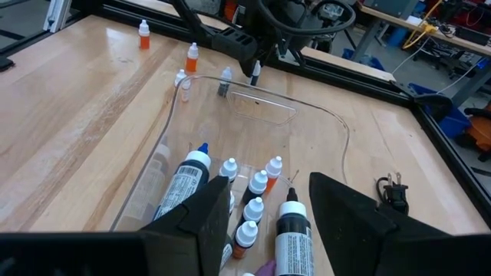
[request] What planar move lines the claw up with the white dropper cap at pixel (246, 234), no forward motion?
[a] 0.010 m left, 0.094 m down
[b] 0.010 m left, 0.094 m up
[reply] a
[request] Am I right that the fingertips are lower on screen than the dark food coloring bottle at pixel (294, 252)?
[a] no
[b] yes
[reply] a
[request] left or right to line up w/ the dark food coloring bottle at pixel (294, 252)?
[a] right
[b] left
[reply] a
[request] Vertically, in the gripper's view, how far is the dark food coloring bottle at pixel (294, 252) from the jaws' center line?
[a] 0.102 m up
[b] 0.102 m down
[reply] b
